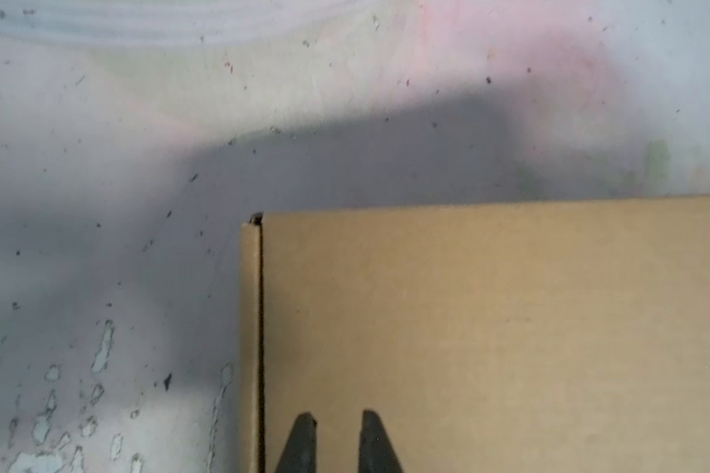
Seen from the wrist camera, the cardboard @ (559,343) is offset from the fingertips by 2.7 inches to the right.
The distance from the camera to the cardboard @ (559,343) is 4.9 inches.
